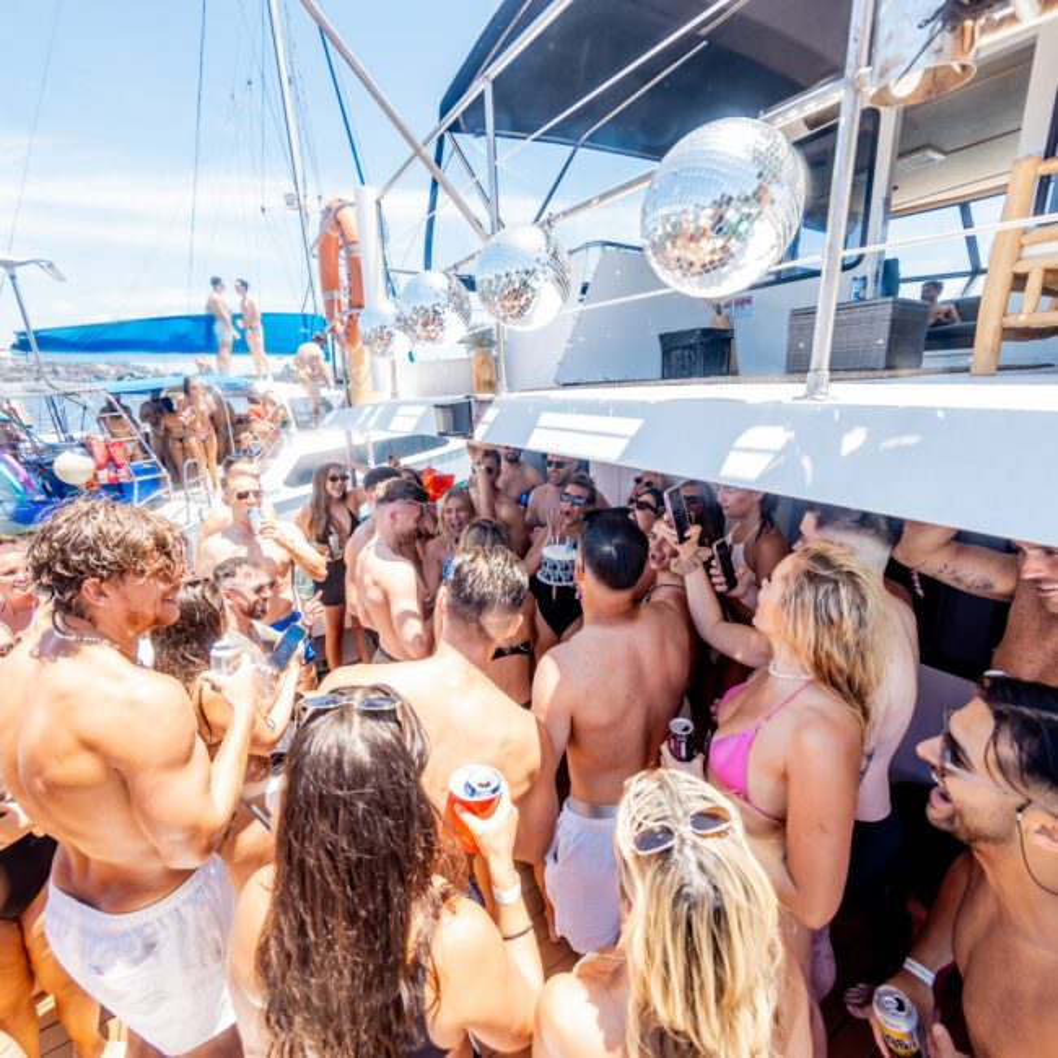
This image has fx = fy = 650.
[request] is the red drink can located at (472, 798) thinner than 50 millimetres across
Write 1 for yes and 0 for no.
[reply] 0
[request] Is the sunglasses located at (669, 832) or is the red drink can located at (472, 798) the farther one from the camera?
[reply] the red drink can
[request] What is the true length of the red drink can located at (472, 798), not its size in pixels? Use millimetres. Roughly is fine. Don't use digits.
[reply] one hundred twenty-three millimetres
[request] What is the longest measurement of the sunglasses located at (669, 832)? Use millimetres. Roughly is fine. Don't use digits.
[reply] one hundred nineteen millimetres
